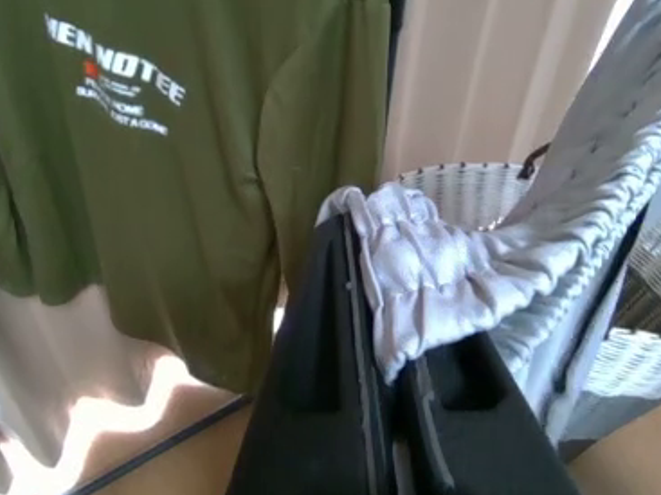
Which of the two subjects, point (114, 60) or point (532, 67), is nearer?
point (114, 60)

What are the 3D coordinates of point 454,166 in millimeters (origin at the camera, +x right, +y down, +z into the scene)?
(209, -137, 1011)

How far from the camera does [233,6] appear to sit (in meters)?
0.427

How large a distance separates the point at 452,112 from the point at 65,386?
0.875 metres

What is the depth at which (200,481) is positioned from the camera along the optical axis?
1.054 meters

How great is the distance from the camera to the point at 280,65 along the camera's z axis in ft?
1.425

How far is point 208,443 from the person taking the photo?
3.629 ft

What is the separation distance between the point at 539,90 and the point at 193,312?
1.013 m

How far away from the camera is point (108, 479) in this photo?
1.040 metres

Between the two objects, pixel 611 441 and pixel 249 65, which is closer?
pixel 249 65

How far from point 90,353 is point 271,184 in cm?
64.1

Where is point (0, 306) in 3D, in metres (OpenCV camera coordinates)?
(-0.458, 0.083, 0.816)

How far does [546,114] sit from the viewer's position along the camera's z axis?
4.697 feet

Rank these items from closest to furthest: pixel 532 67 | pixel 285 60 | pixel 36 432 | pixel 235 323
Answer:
1. pixel 285 60
2. pixel 235 323
3. pixel 36 432
4. pixel 532 67

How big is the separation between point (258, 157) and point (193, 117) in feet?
0.252

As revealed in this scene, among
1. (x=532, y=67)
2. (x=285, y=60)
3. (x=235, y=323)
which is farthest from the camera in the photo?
(x=532, y=67)

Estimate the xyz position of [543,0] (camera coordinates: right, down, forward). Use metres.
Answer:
(0.410, -0.477, 1.159)

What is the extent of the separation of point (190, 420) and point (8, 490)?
0.324m

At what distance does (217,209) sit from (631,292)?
2.671ft

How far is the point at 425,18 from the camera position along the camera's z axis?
977 mm

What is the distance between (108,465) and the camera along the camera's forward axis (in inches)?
41.81

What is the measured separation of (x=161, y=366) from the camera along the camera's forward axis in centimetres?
112.6

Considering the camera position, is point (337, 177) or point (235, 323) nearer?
point (337, 177)
